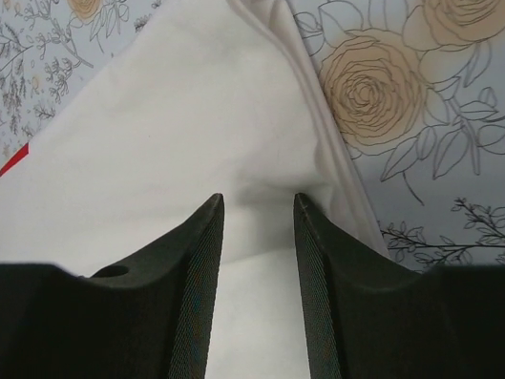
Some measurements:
(1) in the image, relative to the red strip at (23, 152), is the white cloth at (209, 107) left or right?
Solution: right
(2) Would a 4.9 cm advance along the gripper axis move the fingertips beyond the level of the red strip at (23, 152)?
Solution: no
(3) Would a robot that picked up the white cloth at (209, 107) and carried it to the red strip at (23, 152) need to move it farther from the camera or closer to the camera?
Solution: farther
